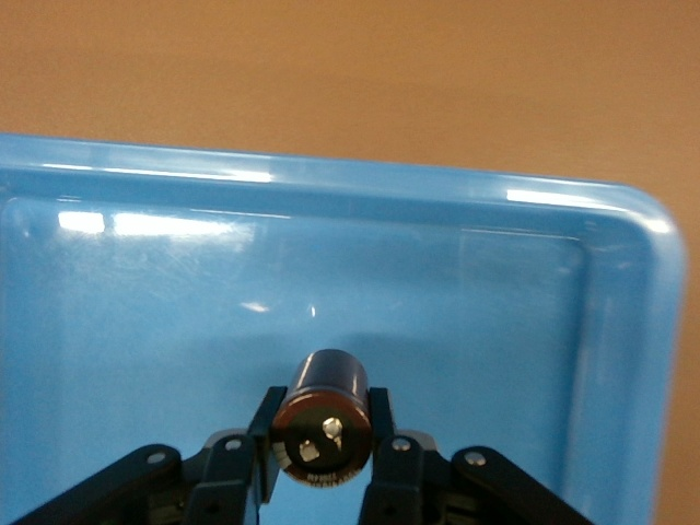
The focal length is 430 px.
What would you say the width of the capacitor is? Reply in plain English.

About 2.9 centimeters, judging by the image.

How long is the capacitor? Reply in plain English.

It measures roughly 4.7 centimeters.

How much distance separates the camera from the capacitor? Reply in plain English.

12.8 centimeters, roughly.

